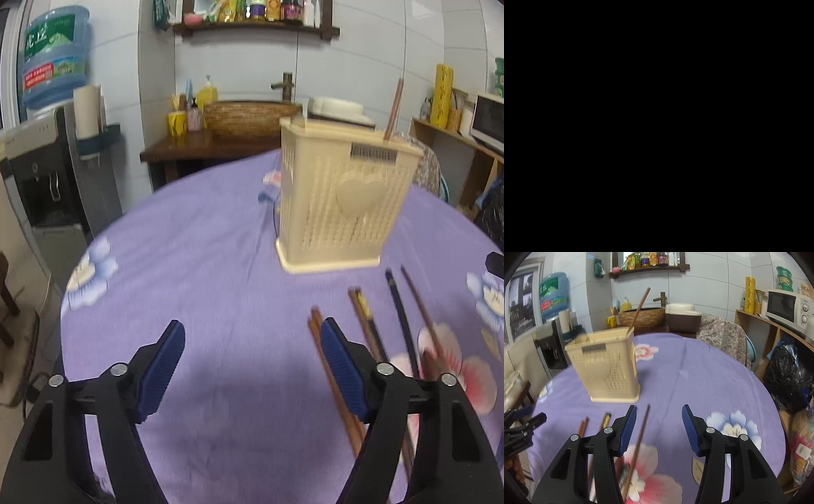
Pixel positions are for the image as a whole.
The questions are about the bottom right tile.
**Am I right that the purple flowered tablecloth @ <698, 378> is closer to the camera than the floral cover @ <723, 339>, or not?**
yes

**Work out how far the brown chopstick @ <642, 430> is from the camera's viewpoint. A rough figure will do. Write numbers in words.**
twenty-one centimetres

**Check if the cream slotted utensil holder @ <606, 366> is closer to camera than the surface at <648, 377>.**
yes

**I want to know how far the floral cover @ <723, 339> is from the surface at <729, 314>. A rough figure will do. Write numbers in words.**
fifty-eight centimetres

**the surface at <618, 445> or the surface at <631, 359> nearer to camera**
the surface at <618, 445>

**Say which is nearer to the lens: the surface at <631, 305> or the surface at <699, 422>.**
the surface at <699, 422>

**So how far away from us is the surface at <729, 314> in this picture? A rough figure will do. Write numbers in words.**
ninety-three centimetres

